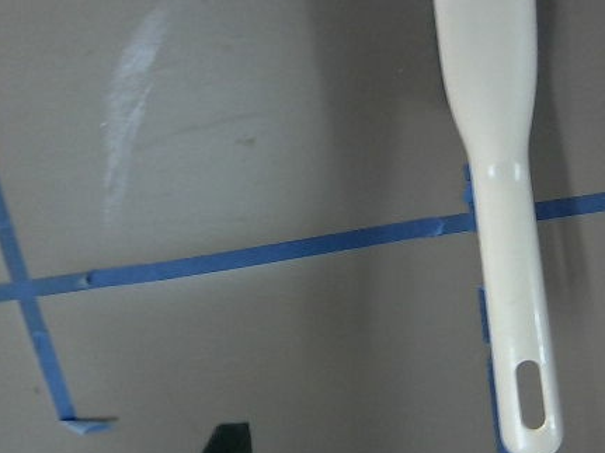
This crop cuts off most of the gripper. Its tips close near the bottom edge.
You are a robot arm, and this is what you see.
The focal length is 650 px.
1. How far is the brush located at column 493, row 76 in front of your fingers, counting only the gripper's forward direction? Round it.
Roughly 10 centimetres ahead of the tips.
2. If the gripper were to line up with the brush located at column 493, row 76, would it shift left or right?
From what I can see, right.
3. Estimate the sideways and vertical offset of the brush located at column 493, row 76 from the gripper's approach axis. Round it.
Move 2 centimetres right and 10 centimetres up.
